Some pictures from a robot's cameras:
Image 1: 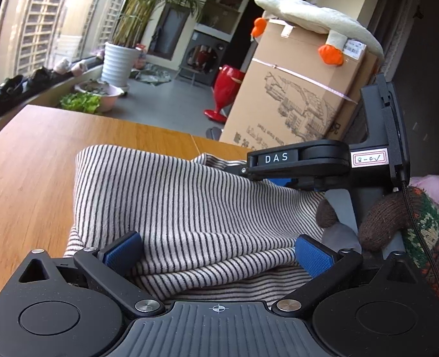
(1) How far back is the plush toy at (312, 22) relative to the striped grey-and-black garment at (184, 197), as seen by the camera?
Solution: 478 mm
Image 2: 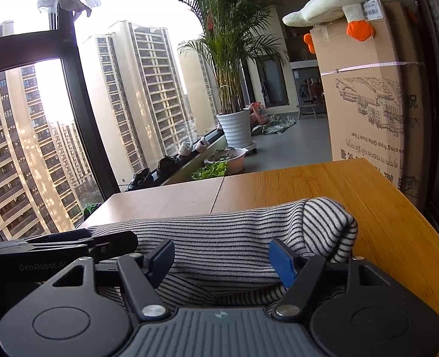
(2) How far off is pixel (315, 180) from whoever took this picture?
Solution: 328 mm
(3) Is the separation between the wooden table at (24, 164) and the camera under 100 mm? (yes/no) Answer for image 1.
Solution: no
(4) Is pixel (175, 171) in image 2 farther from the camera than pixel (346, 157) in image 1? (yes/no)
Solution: yes
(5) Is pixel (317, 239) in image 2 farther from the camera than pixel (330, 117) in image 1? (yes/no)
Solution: no
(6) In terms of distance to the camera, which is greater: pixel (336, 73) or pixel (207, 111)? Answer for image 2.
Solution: pixel (207, 111)
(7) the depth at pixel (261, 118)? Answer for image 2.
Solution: 3361 mm
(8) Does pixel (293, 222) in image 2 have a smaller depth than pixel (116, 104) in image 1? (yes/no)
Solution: yes
